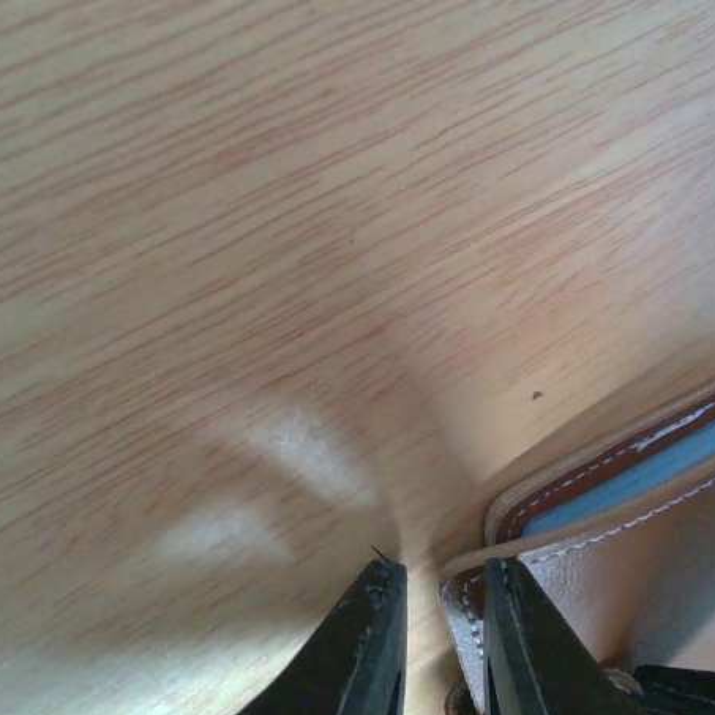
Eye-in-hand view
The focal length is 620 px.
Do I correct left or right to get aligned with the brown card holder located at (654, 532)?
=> The brown card holder located at (654, 532)? right.
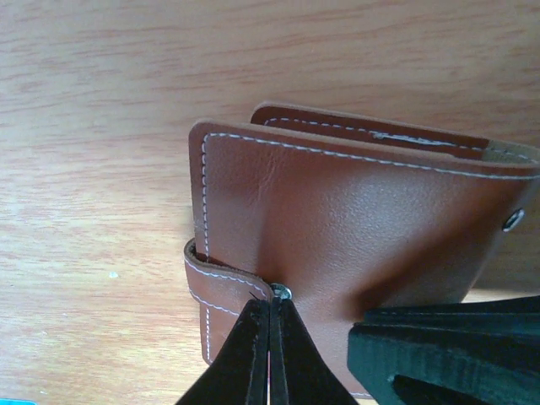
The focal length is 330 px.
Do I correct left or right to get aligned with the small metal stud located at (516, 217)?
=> The small metal stud located at (516, 217)? right.
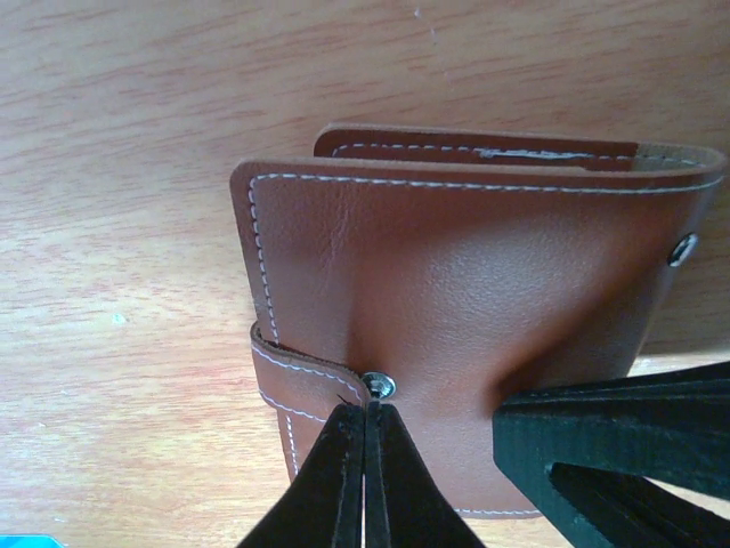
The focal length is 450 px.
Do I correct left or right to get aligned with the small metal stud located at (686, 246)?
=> The small metal stud located at (686, 246)? right.
